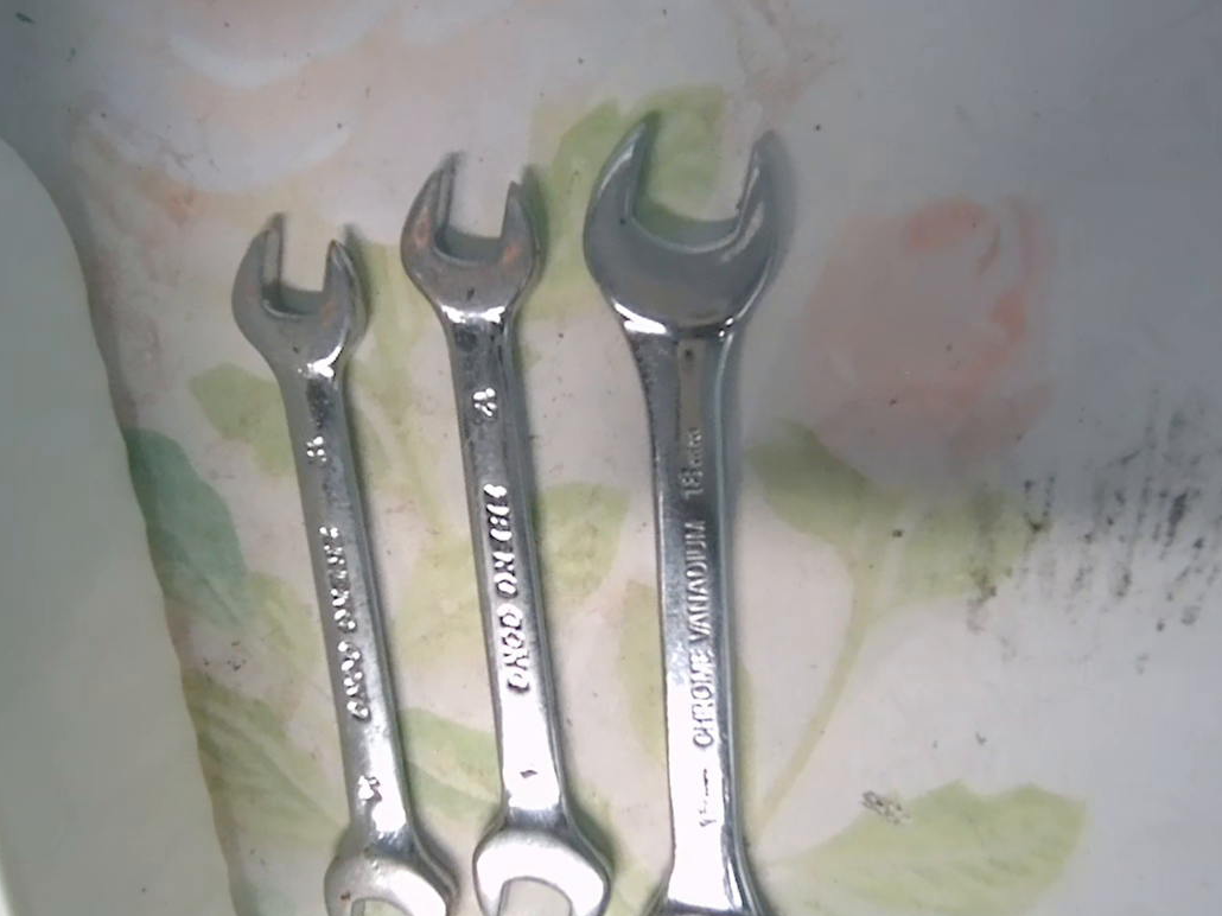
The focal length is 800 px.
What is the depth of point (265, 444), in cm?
17.4
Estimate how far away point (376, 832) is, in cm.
18.4
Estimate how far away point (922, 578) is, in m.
0.153
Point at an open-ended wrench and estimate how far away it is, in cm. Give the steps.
Pixel: (303, 329)
Edges: (297, 291), (392, 904)
Apparent span = √((392 − 297)² + (904 − 291)²) = 620 px
Actual span ≈ 13.0 cm
Distance = focal length × actual span ÷ apparent span = 800 × 13.0 ÷ 620 = 16.8 cm
